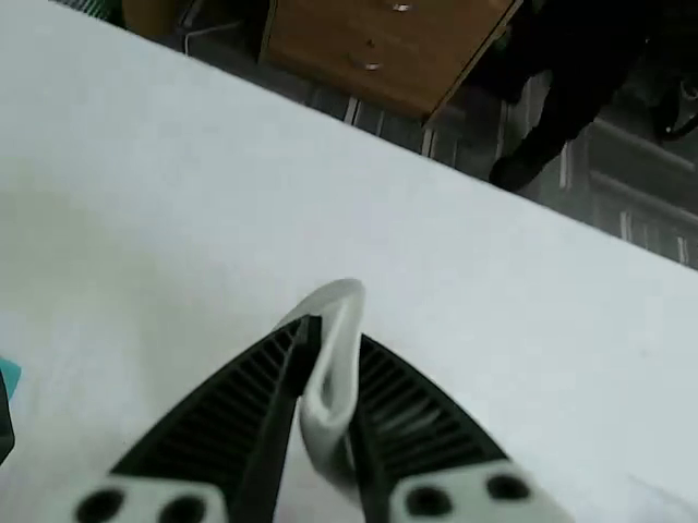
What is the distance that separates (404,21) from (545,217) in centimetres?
104.0

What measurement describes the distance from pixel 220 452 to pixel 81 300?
296mm

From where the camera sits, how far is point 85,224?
1.168 ft

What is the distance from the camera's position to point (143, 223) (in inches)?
14.54

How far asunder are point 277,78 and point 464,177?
3.812 ft

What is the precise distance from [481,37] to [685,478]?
1.218 m

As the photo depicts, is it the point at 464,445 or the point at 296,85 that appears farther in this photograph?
the point at 296,85

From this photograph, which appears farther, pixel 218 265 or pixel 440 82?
pixel 440 82

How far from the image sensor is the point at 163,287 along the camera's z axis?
356 millimetres

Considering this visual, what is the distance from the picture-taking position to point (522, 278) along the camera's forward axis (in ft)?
1.499

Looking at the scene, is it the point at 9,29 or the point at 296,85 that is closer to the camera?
the point at 9,29

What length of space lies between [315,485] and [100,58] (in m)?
0.378

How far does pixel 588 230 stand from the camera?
19.82 inches

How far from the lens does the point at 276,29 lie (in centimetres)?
142.7

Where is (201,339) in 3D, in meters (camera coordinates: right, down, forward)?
(-0.104, 0.055, 0.350)

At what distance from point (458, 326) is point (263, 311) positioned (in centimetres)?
16.5

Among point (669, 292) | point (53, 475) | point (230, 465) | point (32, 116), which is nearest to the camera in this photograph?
point (230, 465)

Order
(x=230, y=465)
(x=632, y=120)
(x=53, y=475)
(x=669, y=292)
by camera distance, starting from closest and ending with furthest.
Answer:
(x=230, y=465)
(x=53, y=475)
(x=669, y=292)
(x=632, y=120)

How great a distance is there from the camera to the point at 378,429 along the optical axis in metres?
0.094

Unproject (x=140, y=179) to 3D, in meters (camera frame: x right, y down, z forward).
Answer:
(-0.161, -0.064, 0.382)

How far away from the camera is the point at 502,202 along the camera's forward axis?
485mm

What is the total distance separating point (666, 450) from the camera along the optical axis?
43.0 cm

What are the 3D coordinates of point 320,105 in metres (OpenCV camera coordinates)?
(-0.087, -0.479, 1.503)
